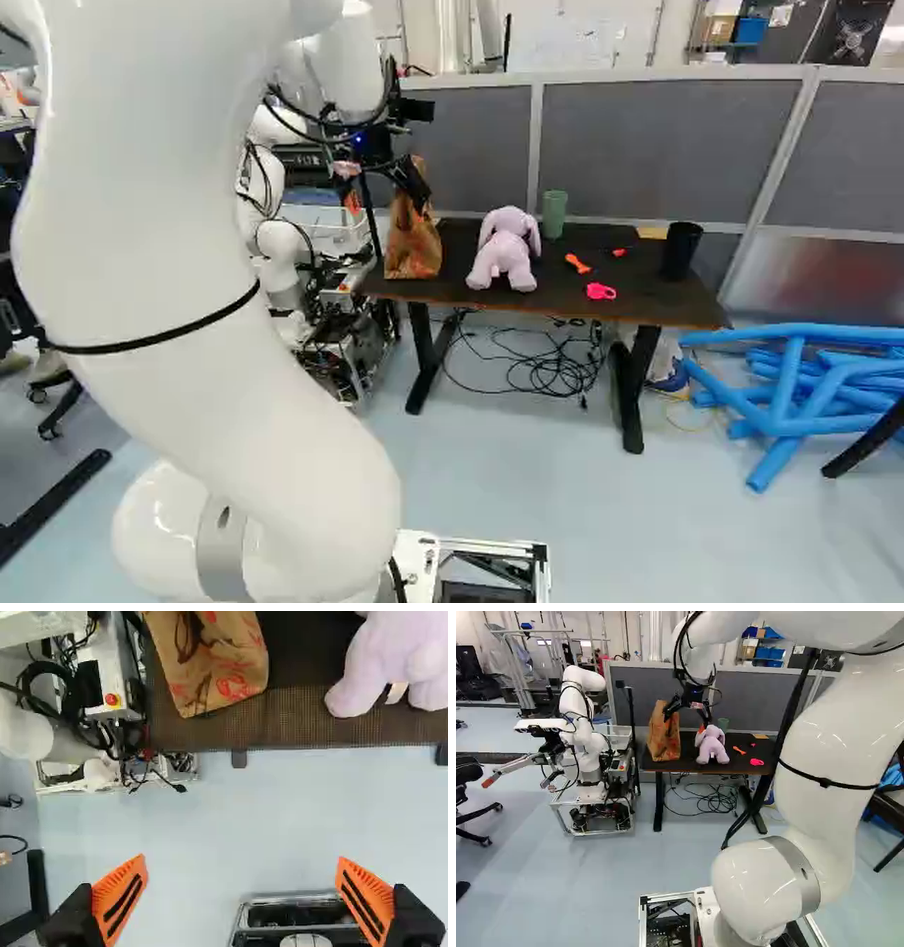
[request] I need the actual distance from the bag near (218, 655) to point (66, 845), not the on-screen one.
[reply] roughly 1.470 meters
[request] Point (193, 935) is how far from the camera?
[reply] roughly 1.138 meters
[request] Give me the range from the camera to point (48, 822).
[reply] roughly 1.399 meters
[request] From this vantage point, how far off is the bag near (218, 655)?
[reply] roughly 0.335 meters
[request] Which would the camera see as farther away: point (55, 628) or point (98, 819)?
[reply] point (98, 819)
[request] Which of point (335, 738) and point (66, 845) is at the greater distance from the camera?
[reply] point (66, 845)
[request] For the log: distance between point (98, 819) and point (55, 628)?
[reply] roughly 0.971 meters
